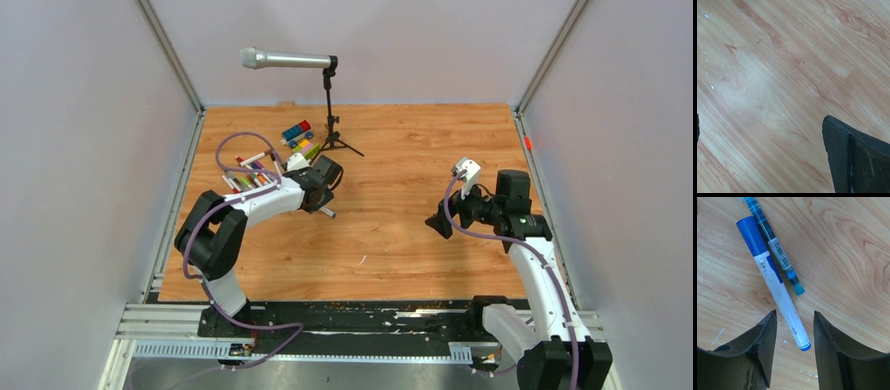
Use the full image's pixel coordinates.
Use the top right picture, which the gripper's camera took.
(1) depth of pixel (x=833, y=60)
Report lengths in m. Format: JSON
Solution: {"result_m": 0.318}
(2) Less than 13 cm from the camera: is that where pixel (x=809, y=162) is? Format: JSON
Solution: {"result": false}
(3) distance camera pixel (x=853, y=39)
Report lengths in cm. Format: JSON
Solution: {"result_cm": 32.2}
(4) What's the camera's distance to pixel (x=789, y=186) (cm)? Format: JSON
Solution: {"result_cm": 29.2}
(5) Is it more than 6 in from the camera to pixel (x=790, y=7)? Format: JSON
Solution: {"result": true}
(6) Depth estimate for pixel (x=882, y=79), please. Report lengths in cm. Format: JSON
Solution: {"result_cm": 31.2}
